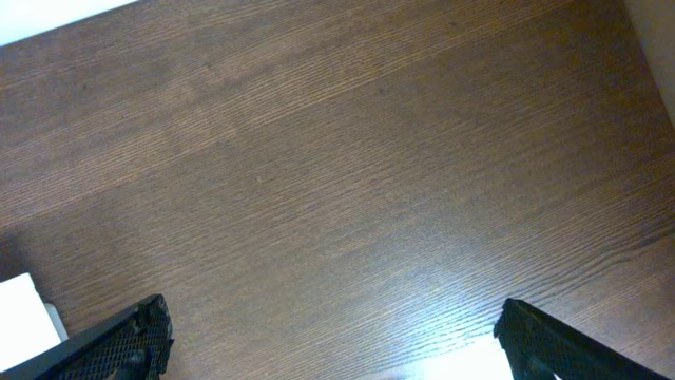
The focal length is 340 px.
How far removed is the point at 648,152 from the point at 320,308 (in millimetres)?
375

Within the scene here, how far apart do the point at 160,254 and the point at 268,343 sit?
126mm

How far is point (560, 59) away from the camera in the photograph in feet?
1.153

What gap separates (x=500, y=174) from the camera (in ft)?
1.113

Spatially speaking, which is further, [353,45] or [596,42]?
[596,42]

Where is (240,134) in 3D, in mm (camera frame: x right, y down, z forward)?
(-87, -50, 319)

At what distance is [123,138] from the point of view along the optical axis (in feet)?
1.014

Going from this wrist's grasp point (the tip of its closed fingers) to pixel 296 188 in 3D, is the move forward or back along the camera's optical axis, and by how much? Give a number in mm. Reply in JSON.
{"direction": "forward", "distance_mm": 226}

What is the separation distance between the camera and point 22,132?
11.88 inches

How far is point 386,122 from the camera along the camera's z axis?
0.331 metres

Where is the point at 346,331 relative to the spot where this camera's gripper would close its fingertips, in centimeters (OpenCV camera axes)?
(1.1, 9.9, 22.3)

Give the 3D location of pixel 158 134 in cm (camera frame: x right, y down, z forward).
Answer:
(-16.1, -5.0, 31.2)

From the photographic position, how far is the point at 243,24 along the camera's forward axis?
1.062ft

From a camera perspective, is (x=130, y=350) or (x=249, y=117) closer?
(x=130, y=350)

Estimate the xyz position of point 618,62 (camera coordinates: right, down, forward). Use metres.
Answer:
(0.300, -0.133, 0.357)

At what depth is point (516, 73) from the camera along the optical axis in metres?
0.346

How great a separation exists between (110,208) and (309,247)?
18.3cm

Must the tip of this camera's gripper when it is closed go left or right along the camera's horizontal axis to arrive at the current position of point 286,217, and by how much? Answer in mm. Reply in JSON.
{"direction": "left", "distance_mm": 44}

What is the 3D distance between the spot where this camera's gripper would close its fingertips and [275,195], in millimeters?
232

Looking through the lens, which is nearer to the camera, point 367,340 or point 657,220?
point 367,340

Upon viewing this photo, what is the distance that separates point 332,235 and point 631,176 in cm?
31.7

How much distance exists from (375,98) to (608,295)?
0.307 metres

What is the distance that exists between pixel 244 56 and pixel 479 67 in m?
0.232

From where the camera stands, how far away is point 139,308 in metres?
0.081

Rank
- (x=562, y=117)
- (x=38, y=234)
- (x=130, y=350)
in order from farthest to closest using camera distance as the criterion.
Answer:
(x=562, y=117) > (x=38, y=234) > (x=130, y=350)

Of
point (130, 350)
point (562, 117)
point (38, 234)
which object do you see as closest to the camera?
point (130, 350)

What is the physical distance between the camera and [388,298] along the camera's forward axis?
32.3 centimetres
